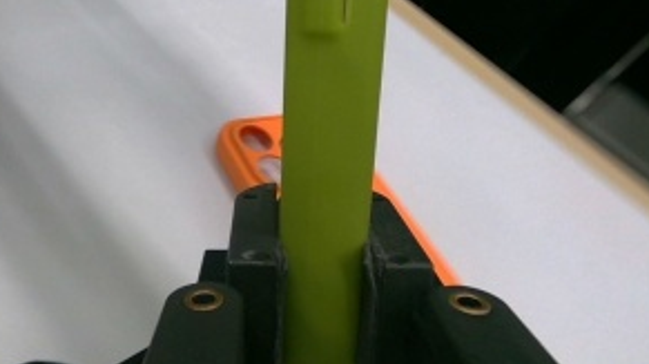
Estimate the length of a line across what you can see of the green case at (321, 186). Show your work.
True size ~ 1.4 cm
Endpoints: (282, 185), (371, 188)
Size in the image = sqrt((371 - 282)**2 + (188 - 185)**2) = 89 px
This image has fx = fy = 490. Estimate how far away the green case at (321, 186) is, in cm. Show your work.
Depth = focal length * true size / size in the image = 490 * 1.4 / 89 = 7.7 cm
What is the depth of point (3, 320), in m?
0.153
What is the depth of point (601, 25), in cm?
131.9
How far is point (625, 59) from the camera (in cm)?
140.4
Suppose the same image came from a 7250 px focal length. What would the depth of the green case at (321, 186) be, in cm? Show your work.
Depth = focal length * true size / size in the image = 7250 * 1.4 / 89 = 114.0 cm
